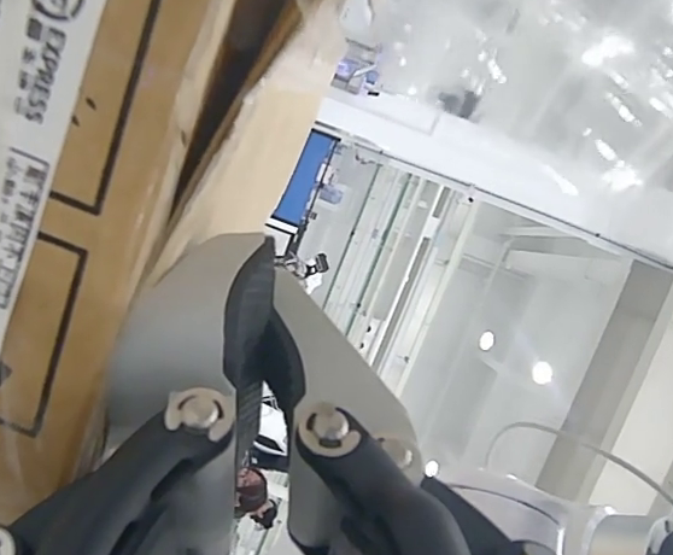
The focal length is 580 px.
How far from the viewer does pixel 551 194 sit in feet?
17.794

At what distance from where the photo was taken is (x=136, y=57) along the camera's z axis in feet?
0.251

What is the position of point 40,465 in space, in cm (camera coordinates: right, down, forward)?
(-5.3, 3.4, 9.7)

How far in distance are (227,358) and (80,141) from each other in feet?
0.139

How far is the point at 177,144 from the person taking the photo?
0.275 ft

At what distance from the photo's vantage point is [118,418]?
95 mm

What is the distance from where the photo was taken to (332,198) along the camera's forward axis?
6.385m

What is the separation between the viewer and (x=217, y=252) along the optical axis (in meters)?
0.109

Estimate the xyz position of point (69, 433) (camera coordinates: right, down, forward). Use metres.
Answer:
(-0.047, 0.028, 0.096)

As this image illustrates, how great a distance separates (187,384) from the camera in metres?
0.094

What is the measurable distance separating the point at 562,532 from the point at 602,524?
1.7cm

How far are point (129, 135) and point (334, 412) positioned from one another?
51mm

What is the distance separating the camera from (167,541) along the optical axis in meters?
0.082

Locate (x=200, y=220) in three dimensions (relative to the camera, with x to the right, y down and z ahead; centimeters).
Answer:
(-2.6, -1.1, 10.8)

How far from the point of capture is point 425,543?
0.235ft
